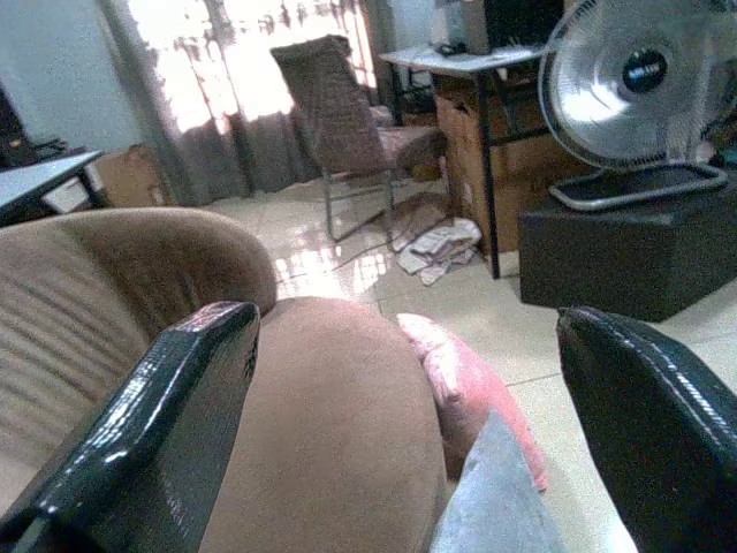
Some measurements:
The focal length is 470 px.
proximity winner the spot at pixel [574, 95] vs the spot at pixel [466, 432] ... spot at pixel [466, 432]
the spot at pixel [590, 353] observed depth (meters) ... 0.090
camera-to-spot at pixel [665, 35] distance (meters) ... 1.078
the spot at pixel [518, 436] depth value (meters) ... 0.856
